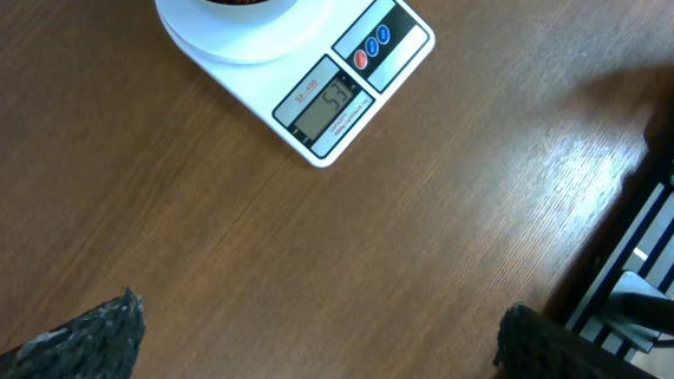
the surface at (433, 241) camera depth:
32.5 cm.
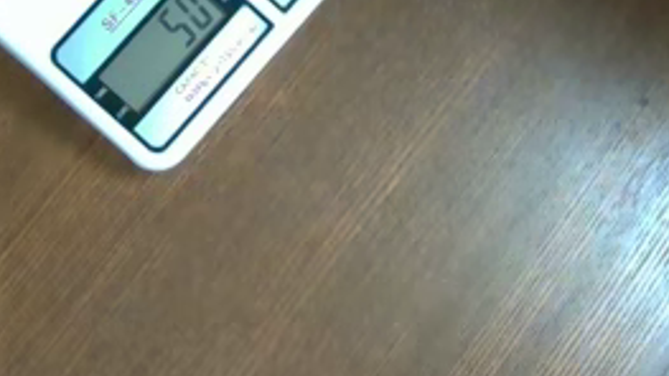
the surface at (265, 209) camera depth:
32.5 cm.
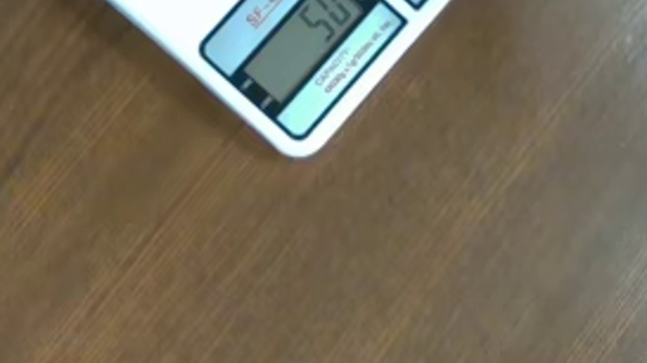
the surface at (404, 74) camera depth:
33.1 cm.
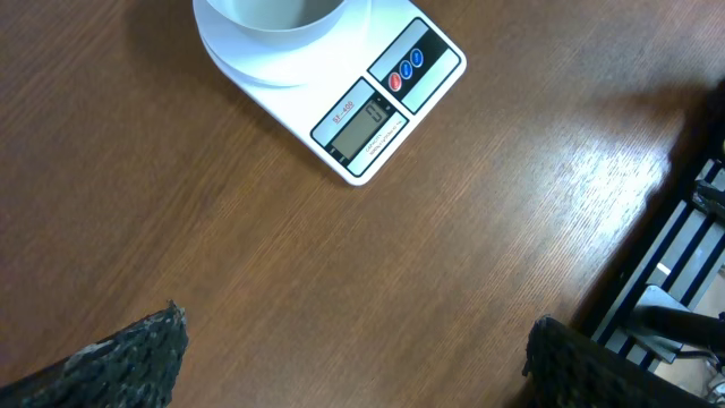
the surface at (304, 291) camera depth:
31.3 cm.
